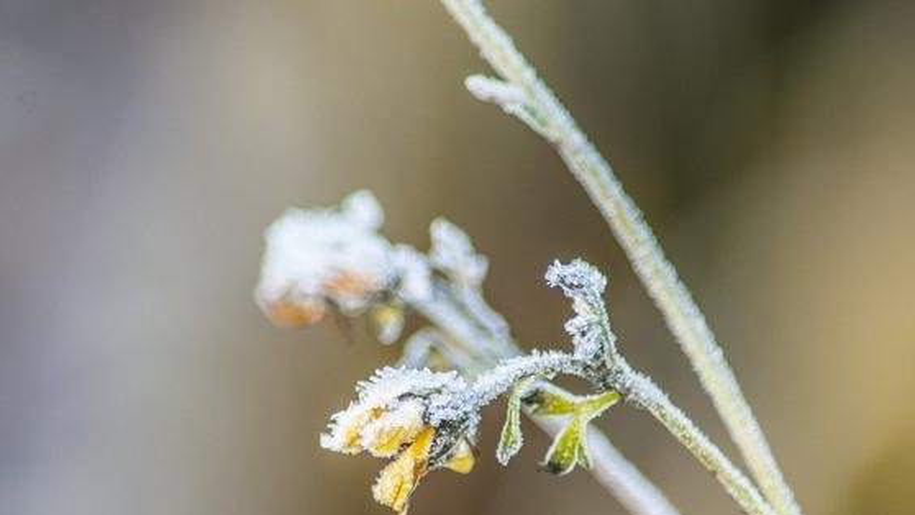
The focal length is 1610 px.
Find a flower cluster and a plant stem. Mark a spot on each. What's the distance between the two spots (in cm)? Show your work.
Flower cluster: at (407, 428), depth ≈ 15.1 cm
Plant stem: at (715, 466), depth ≈ 15.0 cm
Difference in the image plane ≈ 2.9 cm
Depth difference = 15.1 − 15.0 = 0.1 cm
Total distance = √(difference in the image plane² + depth difference²) = √(2.9² + 0.1²) = 2.9 cm
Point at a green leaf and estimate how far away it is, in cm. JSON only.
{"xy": [568, 402], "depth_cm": 15.7}
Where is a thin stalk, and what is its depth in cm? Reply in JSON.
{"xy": [604, 458], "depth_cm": 17.5}
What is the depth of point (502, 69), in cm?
15.9
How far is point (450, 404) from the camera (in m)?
0.152
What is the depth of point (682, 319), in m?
0.154
